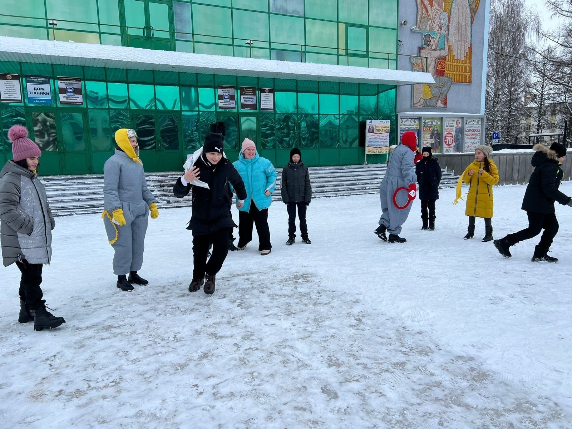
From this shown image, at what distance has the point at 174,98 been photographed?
1636 cm

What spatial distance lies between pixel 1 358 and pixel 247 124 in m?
15.7

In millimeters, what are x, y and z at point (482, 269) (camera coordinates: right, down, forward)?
(2550, 714, 5090)

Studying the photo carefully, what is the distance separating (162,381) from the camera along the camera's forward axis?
2.65 metres

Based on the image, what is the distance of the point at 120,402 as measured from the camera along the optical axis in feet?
8.00

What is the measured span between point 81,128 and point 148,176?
338cm

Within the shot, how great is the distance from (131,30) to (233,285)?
592 inches

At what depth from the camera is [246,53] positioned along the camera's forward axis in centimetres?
1781

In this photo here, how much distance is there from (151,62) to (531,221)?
1319 centimetres

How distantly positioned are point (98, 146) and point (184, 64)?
473 cm

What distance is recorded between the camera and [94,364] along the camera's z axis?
290 cm

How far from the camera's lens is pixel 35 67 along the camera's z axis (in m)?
14.2

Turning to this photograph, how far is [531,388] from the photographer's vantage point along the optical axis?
2549mm

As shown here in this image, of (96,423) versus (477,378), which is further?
(477,378)

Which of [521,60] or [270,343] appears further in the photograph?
[521,60]

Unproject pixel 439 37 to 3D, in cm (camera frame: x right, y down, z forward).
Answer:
(852, -985, 2172)

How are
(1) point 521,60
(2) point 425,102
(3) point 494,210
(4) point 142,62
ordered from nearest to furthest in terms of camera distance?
(3) point 494,210 → (4) point 142,62 → (2) point 425,102 → (1) point 521,60

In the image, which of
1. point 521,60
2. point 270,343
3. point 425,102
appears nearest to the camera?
point 270,343

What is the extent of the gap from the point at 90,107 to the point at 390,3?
50.9 ft

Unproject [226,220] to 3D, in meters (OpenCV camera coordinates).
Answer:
(-0.66, 0.06, 4.29)

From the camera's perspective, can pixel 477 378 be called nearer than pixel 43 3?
Yes

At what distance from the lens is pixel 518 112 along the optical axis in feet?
111

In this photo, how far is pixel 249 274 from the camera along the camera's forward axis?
516 cm
